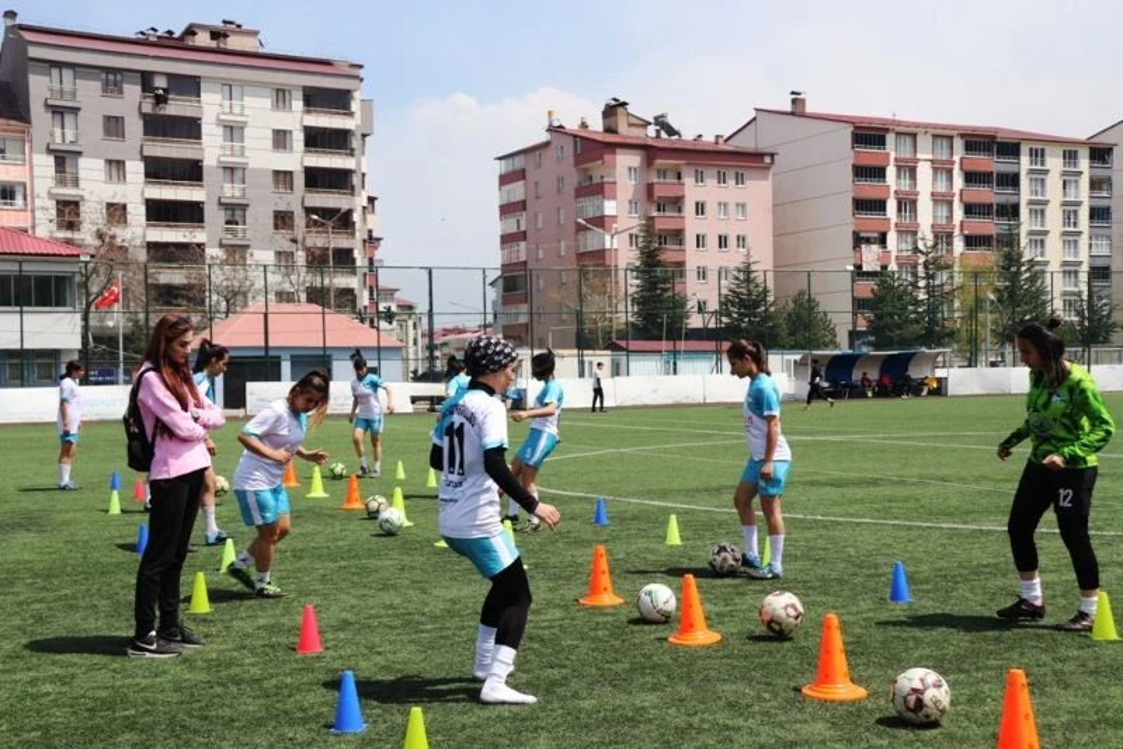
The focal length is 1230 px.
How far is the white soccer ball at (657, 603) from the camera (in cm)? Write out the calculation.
Edges: (636, 603), (678, 603)
Actual size ~ 29.4 cm
Size in the image = 678 - 636 = 42 px
Depth = focal length * actual size / size in the image = 1230 * 29.4 / 42 = 861.0 cm
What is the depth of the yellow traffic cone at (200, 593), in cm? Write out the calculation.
Edges: (200, 571), (200, 614)
Actual size ~ 33.0 cm
Size in the image = 614 - 571 = 43 px
Depth = focal length * actual size / size in the image = 1230 * 33.0 / 43 = 944.0 cm
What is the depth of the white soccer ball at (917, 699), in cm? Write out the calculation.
Edges: (891, 696), (951, 696)
Actual size ~ 30.3 cm
Size in the image = 951 - 891 = 60 px
Depth = focal length * actual size / size in the image = 1230 * 30.3 / 60 = 621.1 cm
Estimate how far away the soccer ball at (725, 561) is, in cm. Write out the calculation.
Edges: (708, 559), (742, 559)
Actual size ~ 29.1 cm
Size in the image = 742 - 708 = 34 px
Depth = focal length * actual size / size in the image = 1230 * 29.1 / 34 = 1052.7 cm
